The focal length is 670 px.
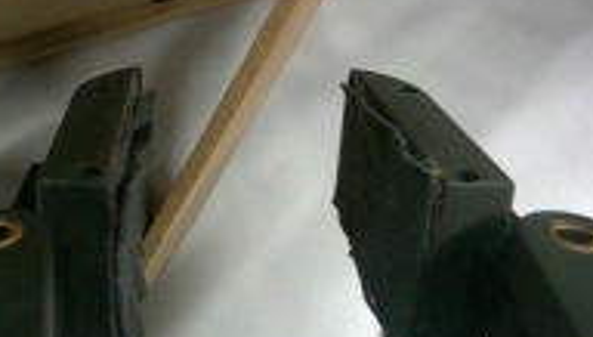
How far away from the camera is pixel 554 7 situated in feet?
0.73

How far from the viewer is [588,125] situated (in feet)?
0.66

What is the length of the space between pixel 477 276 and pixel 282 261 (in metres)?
0.07

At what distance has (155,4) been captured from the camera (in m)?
0.15

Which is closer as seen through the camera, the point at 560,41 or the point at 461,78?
the point at 461,78

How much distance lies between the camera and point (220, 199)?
145mm

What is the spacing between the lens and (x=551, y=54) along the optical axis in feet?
0.69

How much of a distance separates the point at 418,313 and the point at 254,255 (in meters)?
0.07

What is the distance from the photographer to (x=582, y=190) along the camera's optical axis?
0.19 metres

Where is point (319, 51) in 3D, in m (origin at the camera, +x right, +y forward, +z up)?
(0.005, 0.174, 0.030)

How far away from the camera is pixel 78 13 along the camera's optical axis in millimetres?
118

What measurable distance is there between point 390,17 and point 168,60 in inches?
2.69

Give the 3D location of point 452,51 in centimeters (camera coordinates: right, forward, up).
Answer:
(4.2, 19.4, 3.3)

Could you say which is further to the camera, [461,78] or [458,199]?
[461,78]

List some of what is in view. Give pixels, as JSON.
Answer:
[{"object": "thin pale wooden prop strut", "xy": [264, 66]}]

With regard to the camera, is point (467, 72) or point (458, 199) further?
point (467, 72)

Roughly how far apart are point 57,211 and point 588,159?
0.539 feet

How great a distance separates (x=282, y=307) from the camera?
14.0 cm
